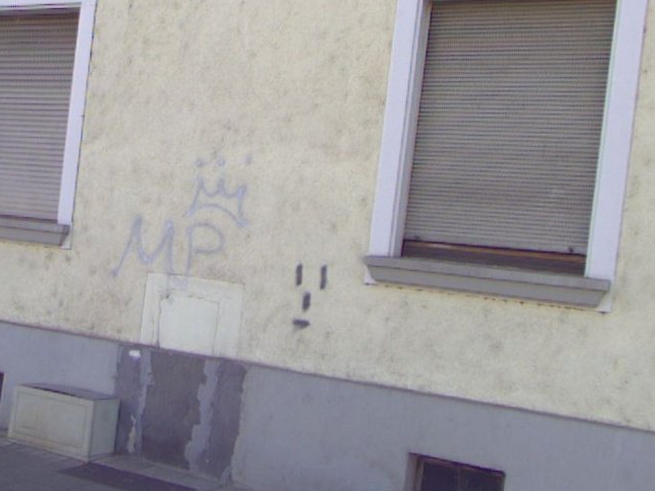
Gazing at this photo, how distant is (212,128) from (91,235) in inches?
51.5

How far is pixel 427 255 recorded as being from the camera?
709 centimetres

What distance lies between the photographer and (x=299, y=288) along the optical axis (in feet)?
23.7

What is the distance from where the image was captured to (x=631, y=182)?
6.55 meters

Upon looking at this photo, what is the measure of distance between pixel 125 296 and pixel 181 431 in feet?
3.67

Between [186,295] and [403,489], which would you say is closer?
[403,489]

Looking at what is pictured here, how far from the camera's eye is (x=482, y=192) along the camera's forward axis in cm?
698

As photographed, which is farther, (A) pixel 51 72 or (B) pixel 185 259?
(A) pixel 51 72

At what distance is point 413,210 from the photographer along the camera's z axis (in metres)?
7.12

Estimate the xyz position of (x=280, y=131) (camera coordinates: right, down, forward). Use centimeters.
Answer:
(-35, -79, 731)

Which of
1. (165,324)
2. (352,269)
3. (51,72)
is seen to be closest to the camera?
(352,269)

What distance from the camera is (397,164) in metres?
7.04

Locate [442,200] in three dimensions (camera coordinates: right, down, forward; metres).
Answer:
(0.74, -0.29, 7.08)

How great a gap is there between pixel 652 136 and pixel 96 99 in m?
4.01

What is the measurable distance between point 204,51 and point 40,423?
299 centimetres

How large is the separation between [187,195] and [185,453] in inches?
73.4

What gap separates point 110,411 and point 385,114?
287cm

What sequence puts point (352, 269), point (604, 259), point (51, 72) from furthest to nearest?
point (51, 72)
point (352, 269)
point (604, 259)

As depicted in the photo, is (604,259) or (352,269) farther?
(352,269)

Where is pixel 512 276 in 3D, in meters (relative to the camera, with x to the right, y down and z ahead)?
(1.11, 0.19, 6.58)

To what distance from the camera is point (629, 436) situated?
635 centimetres

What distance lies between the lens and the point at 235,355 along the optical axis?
24.1ft

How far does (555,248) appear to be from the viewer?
6.81 meters
